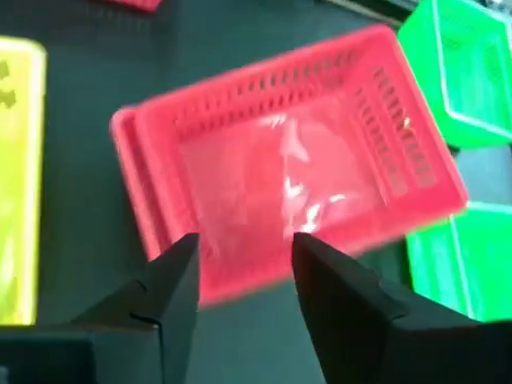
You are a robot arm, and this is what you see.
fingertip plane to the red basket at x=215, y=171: 13.7 cm
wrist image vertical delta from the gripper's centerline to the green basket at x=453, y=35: 8.3 cm up
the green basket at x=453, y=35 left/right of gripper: right
